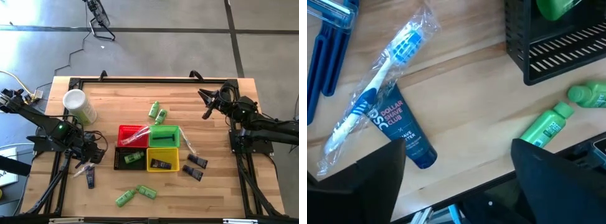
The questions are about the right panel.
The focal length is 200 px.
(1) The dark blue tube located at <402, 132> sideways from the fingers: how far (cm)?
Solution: left by 5.1 cm
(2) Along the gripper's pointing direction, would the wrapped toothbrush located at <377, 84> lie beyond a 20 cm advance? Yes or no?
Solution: no
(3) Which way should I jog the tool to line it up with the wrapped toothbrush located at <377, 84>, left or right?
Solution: left
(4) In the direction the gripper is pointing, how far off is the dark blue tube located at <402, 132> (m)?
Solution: 0.102 m
